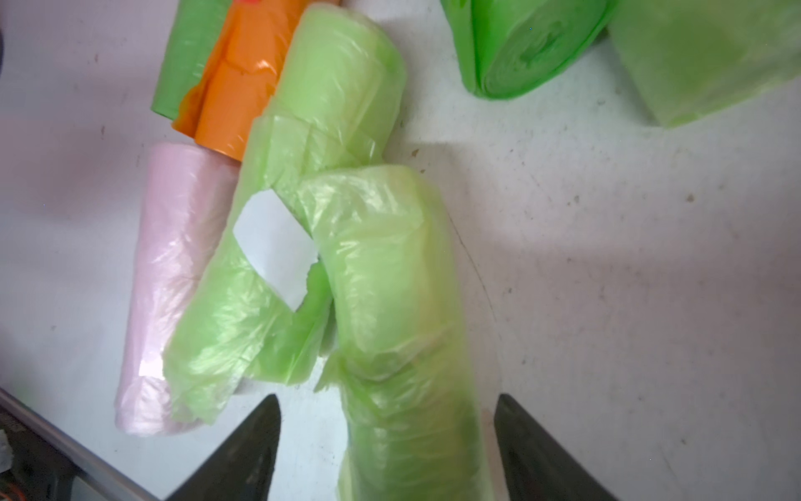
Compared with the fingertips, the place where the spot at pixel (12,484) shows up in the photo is lower.
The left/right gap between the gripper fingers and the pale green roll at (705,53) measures 8 centimeters to the right.
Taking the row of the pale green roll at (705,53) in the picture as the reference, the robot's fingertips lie below it.
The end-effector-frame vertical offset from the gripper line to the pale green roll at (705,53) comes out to 10 centimeters up.
